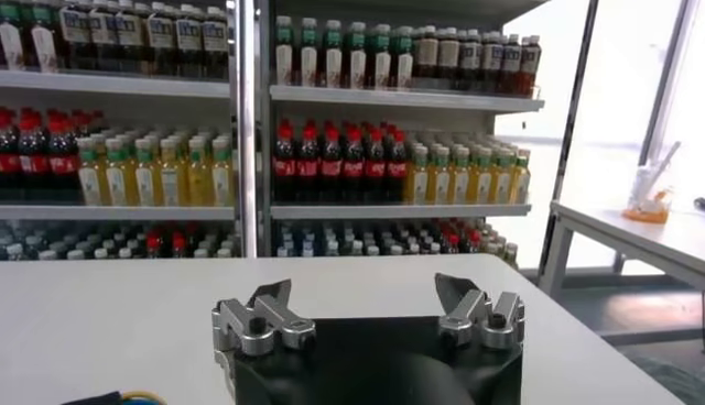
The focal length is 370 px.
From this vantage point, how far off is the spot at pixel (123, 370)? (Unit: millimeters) roughly 354 mm
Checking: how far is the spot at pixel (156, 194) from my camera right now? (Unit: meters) roughly 1.087 m
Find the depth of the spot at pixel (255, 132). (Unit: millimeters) roughly 973 mm
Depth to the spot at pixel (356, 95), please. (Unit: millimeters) roughly 1093 mm
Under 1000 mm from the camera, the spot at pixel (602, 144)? no
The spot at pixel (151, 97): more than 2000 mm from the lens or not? no
